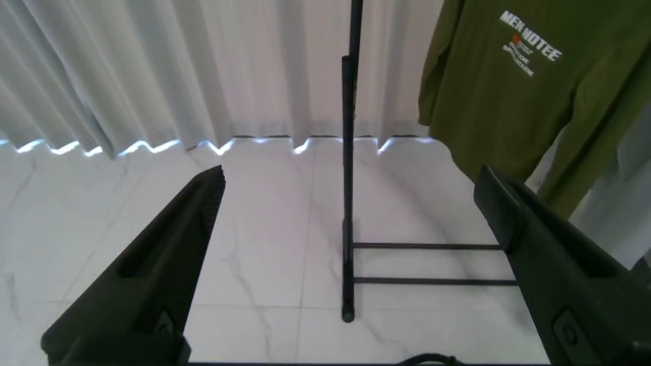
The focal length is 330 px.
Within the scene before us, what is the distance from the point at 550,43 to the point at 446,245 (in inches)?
31.74

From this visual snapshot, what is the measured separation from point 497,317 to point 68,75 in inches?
73.71

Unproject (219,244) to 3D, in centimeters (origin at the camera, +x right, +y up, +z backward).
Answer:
(-39.7, -23.1, -126.2)

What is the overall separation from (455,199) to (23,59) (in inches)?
72.35

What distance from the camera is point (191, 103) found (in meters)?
1.536

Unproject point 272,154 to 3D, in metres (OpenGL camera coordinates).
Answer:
(-0.254, 0.151, -1.655)

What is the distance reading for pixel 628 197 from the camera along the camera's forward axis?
876 millimetres

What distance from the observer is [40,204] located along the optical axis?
1433 millimetres

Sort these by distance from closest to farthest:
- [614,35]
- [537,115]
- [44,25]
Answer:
[614,35]
[537,115]
[44,25]

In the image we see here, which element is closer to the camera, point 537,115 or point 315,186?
point 537,115

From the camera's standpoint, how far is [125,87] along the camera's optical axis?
1.431 metres

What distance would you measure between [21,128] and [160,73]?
2.705ft

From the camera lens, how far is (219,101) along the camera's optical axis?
1557mm

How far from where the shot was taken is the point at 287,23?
128.3 cm

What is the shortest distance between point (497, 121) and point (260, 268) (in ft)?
2.892

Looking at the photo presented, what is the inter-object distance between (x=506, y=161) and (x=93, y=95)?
161.8cm

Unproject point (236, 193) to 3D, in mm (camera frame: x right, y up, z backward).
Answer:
(-380, -42, -1455)

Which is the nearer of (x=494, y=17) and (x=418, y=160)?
(x=494, y=17)

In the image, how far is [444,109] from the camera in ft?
2.666

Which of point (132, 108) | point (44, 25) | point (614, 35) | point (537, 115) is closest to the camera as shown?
point (614, 35)

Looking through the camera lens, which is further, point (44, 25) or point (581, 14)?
point (44, 25)

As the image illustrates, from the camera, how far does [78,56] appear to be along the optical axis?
1.322 meters

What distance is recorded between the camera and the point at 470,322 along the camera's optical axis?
40.51 inches
